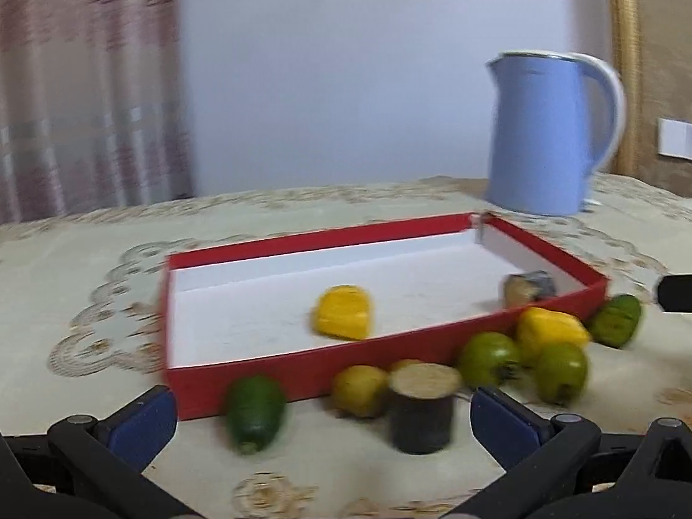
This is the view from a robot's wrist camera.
Which has the larger depth value, the yellow fruit at column 358, row 387 or the red box? Return JSON.

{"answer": "red box"}

How wide is the green fruit at column 254, row 402 where the fingers would close on it in centimeters? Return JSON.

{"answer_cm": 2.9}

Find the real distance, not the image one, between the yellow fruit at column 358, row 387 and the red box at column 236, row 306. I need it in centimeters. Return JSON.

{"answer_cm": 16.1}

